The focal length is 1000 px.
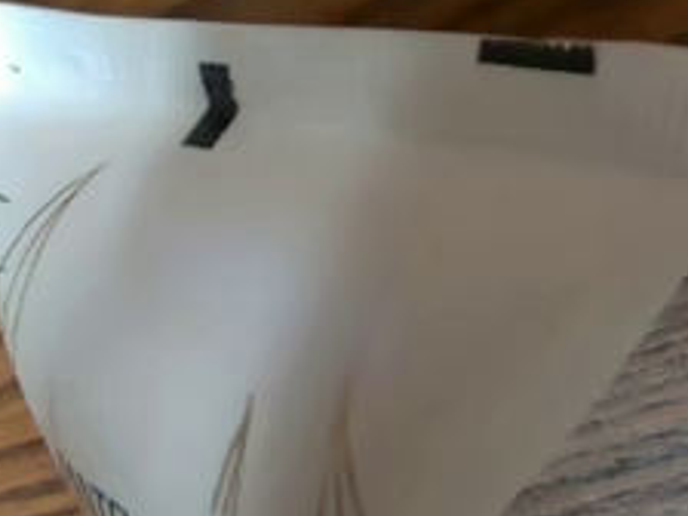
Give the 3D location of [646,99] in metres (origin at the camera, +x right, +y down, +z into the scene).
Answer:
(0.027, -0.014, 0.096)

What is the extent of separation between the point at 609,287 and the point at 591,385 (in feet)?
0.037

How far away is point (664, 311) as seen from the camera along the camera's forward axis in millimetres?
103

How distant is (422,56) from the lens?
9.8 centimetres

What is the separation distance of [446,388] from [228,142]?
33 millimetres

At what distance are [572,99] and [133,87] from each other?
0.143 feet

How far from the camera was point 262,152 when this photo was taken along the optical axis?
0.100 meters

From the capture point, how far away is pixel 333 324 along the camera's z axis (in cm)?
9.8

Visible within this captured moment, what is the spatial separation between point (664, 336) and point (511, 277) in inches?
0.74

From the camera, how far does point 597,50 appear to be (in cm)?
9.6

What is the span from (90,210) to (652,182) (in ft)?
0.182

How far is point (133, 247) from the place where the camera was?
0.334 ft

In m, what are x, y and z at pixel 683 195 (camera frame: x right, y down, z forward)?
(0.031, -0.006, 0.097)

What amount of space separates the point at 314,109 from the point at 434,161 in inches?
0.50

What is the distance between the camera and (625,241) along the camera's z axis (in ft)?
0.317

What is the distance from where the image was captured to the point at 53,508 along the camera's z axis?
13.2 cm

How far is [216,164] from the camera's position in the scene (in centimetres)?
10.1

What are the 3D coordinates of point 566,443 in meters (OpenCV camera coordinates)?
(0.024, 0.020, 0.111)
